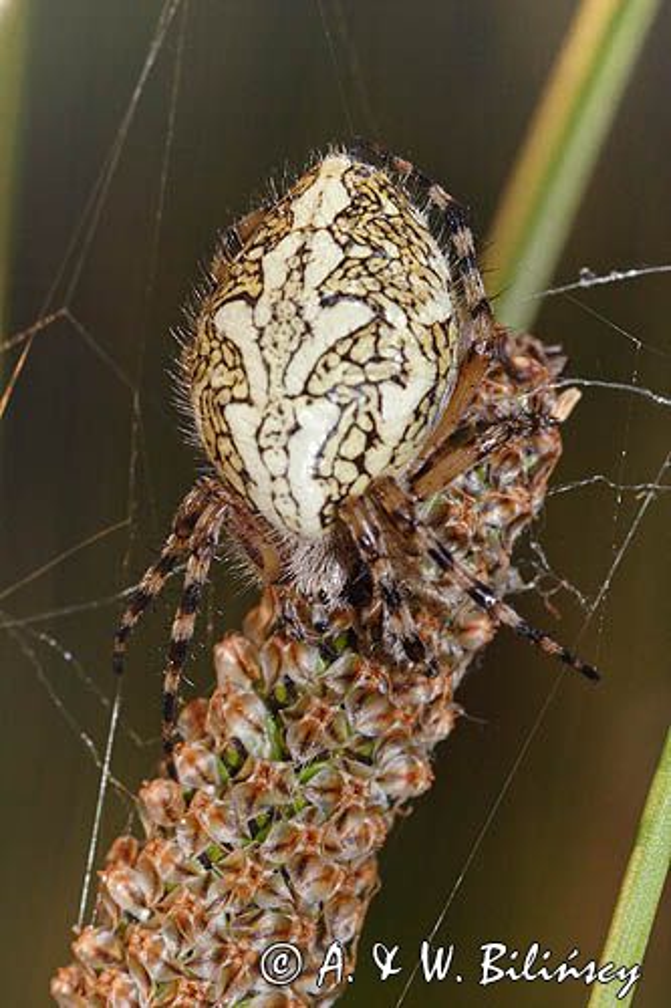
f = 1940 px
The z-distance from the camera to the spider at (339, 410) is 58 mm.
